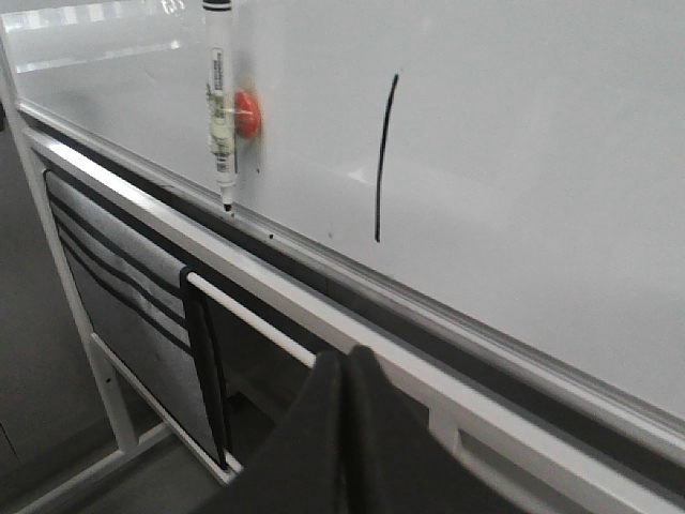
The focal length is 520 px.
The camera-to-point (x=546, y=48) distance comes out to 0.187 meters.
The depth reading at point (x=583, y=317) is 0.211 meters.
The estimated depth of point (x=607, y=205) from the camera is 0.190 meters.
